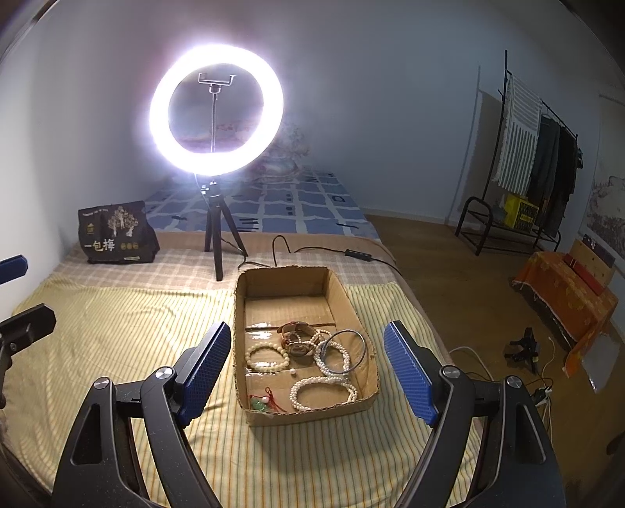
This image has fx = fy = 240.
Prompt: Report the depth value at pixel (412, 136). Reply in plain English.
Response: The range from the camera to pixel (412, 136) is 152.8 centimetres.

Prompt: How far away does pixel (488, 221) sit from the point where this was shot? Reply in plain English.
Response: The distance between the lens and pixel (488, 221) is 134.5 centimetres.

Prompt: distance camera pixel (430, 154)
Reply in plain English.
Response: The camera sees pixel (430, 154) at a depth of 160.8 centimetres.

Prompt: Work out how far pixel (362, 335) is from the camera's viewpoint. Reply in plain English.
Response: From the viewpoint of this photo, pixel (362, 335) is 32.6 centimetres away.

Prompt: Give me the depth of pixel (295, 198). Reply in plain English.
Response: Measured from the camera, pixel (295, 198) is 103.9 centimetres away.

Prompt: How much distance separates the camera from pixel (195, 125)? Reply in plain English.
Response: Along the camera's viewing axis, pixel (195, 125) is 36.9 centimetres out.

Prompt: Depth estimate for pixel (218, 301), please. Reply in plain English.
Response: Relative to the camera, pixel (218, 301) sits at a depth of 42.4 centimetres.

